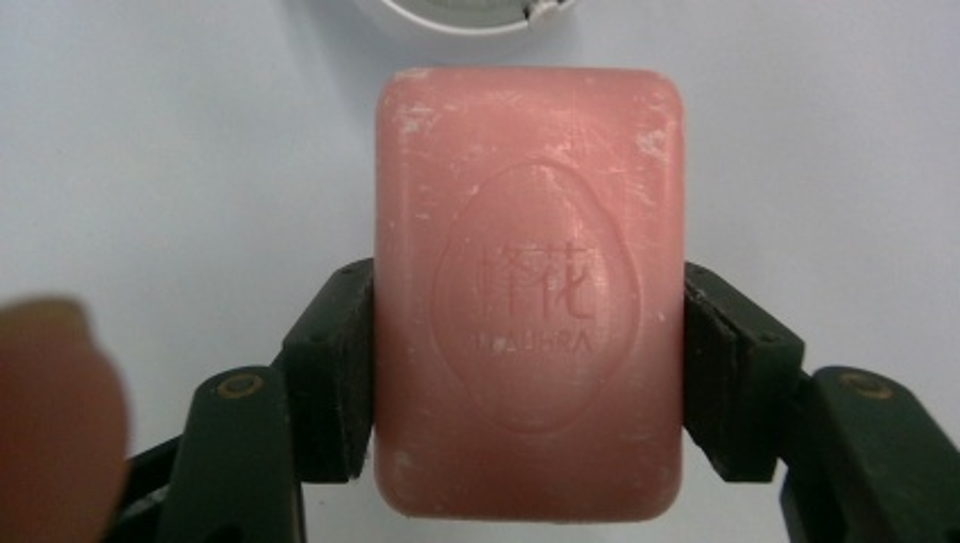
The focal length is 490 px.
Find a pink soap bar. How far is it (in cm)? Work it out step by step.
Position in the image: (528, 283)
Endpoints: (376, 293), (680, 296)
Span in pixels = sqrt((680 - 376)**2 + (296 - 293)**2) = 304 px
Real span ~ 4.8 cm
Distance = focal length * real span / span in pixels = 490 * 4.8 / 304 = 7.7 cm
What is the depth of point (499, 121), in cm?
7.5
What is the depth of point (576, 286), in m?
0.075
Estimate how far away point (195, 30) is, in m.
0.180
